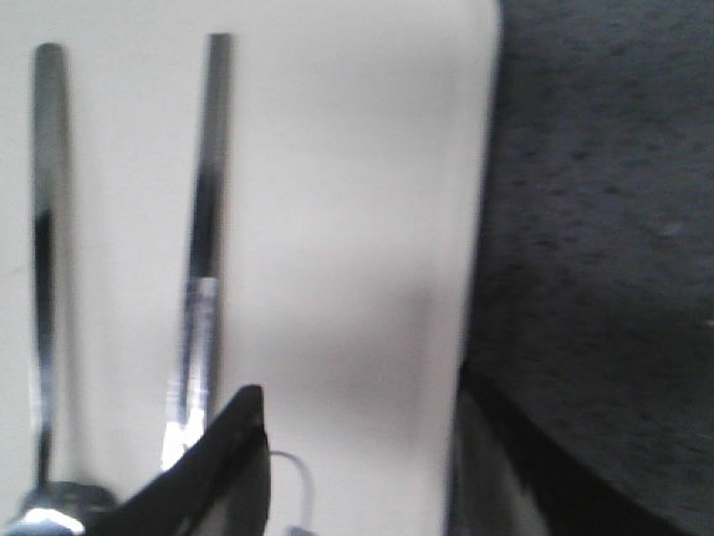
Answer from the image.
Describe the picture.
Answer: Two dark gripper fingers reach over the edge of a white tray holding slender shiny metal utensils, with a dark speckled surface to the right.
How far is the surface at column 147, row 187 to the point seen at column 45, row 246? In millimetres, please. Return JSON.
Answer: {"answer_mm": 36}
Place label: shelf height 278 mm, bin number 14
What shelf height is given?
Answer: 278 mm
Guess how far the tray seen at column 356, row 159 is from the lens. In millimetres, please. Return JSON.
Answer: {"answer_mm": 188}
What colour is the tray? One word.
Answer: White
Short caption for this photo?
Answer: Metal utensils on a white tray
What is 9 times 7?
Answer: 63
